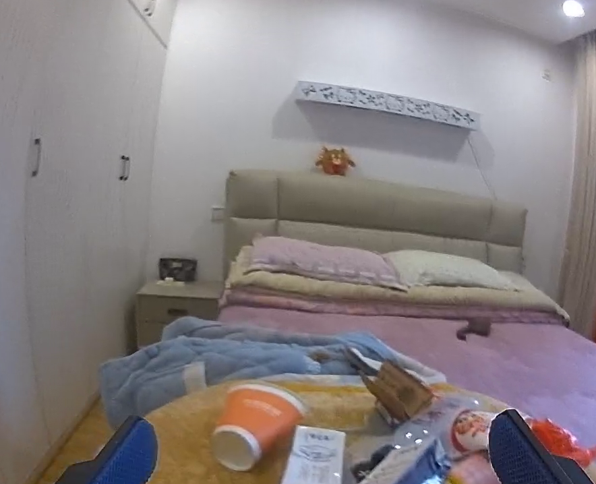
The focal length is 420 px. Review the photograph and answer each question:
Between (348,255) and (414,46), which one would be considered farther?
(414,46)

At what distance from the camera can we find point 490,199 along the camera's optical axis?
2469 millimetres

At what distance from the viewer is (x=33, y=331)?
3.863ft

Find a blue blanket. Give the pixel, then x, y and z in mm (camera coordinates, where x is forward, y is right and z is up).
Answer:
[203,356], at (785, -190, -221)

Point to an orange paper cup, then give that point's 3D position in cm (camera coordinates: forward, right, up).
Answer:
(253,420), at (39.9, -4.8, -18.2)

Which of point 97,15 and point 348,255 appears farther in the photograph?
point 348,255

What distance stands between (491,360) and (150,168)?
83.49 inches

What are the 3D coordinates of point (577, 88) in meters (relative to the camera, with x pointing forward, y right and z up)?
(2.475, 2.057, 1.255)

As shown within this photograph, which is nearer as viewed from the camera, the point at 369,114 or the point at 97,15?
the point at 97,15

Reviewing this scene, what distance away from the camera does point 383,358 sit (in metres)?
0.95

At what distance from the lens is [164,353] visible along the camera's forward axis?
790mm

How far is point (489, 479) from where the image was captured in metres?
0.32

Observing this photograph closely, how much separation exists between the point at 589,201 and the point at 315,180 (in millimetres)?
1851

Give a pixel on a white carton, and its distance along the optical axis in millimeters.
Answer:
(312, 480), 326 millimeters

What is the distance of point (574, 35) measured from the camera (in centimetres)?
229.1

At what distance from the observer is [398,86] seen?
2.50 metres

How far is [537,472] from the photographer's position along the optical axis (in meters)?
0.07

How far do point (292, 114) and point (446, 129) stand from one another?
994 millimetres

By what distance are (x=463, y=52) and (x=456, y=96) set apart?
0.36 meters

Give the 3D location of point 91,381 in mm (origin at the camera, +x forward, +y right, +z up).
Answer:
(1649, -955, -598)
